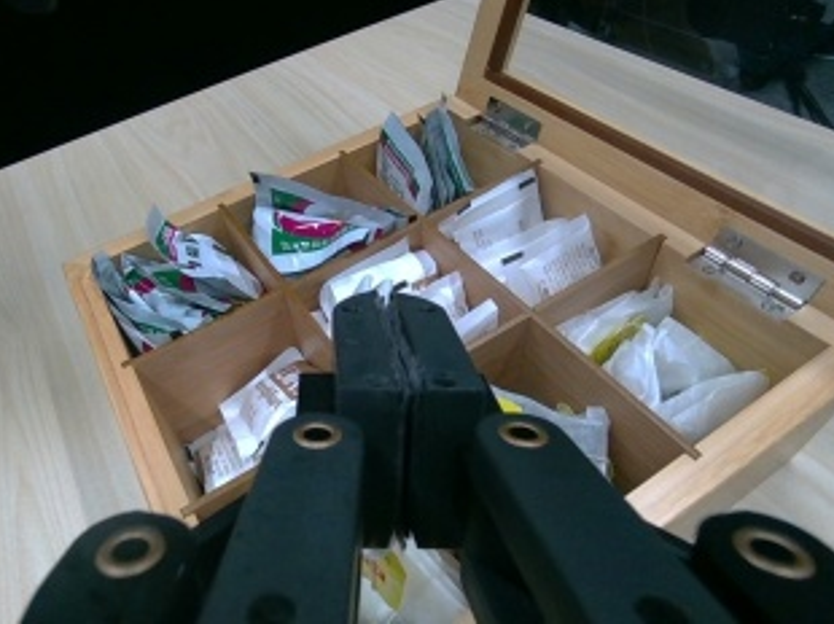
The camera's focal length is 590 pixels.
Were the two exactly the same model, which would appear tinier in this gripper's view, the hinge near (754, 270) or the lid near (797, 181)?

the lid

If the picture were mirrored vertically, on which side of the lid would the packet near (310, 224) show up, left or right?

left

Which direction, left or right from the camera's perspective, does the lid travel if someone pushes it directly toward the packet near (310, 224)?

left

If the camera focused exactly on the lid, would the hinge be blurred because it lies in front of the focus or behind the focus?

in front of the focus

